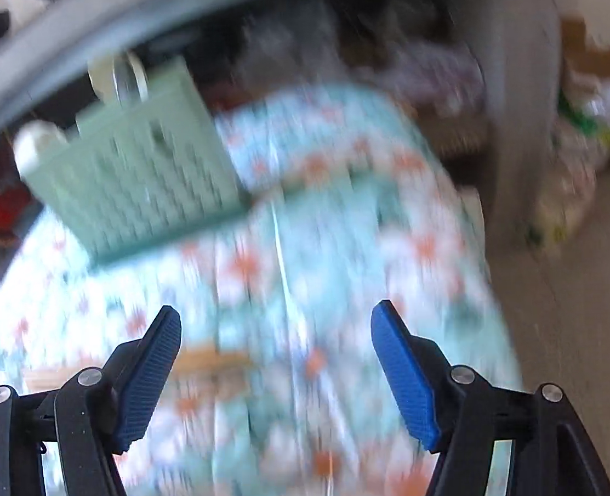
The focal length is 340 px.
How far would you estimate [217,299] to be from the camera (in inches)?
9.62

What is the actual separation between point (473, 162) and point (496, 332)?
0.528 meters

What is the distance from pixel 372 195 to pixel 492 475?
0.761ft

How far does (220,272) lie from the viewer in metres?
0.256

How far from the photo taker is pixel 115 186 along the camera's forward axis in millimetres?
255

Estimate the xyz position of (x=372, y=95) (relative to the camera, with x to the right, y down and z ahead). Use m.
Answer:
(0.094, -0.201, 0.412)

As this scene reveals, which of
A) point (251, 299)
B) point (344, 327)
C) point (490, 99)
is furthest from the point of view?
point (490, 99)

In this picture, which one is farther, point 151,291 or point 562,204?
point 562,204

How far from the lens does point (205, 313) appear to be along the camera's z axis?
239 mm

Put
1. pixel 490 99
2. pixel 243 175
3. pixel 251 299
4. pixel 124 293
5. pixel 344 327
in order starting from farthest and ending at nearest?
1. pixel 490 99
2. pixel 243 175
3. pixel 124 293
4. pixel 251 299
5. pixel 344 327

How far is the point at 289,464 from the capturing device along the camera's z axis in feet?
0.526

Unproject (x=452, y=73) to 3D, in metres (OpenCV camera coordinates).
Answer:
(0.279, -0.309, 0.515)

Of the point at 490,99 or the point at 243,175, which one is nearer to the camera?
the point at 243,175

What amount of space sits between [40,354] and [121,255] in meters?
0.141

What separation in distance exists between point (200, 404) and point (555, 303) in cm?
79.4

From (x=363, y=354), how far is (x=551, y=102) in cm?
58.6

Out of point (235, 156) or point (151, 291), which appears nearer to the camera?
point (151, 291)

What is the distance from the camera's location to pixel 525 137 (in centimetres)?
51.0

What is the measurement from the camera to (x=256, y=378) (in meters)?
0.198

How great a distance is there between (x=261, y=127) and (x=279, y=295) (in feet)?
0.825

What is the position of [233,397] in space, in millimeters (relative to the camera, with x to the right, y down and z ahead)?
(-42, 93, 192)

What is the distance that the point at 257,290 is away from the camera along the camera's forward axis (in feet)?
0.801

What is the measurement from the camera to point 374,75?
0.585 meters
